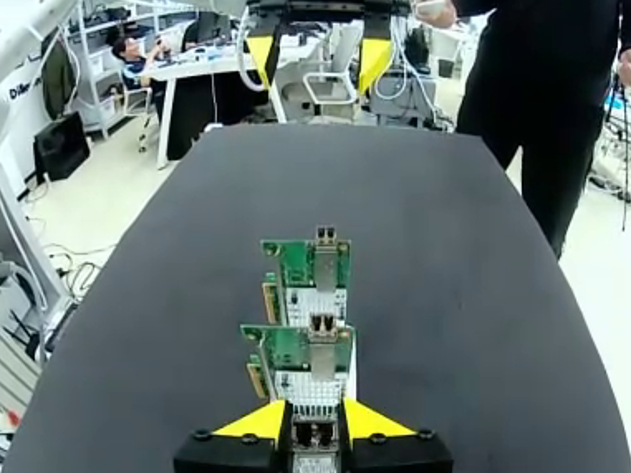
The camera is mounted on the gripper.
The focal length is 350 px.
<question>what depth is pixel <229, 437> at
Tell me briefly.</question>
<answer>Along the camera's viewing axis, pixel <229, 437> is 3.1 inches out.</answer>
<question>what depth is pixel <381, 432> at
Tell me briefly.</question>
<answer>Along the camera's viewing axis, pixel <381, 432> is 3.2 inches out.</answer>
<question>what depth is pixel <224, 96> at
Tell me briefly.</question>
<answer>Along the camera's viewing axis, pixel <224, 96> is 92.2 inches out.</answer>
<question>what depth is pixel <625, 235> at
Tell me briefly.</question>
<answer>Along the camera's viewing axis, pixel <625, 235> is 67.8 inches out.</answer>
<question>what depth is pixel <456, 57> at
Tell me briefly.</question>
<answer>Along the camera's viewing axis, pixel <456, 57> is 172.2 inches out.</answer>
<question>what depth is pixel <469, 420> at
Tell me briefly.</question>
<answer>Along the camera's viewing axis, pixel <469, 420> is 10.5 inches out.</answer>
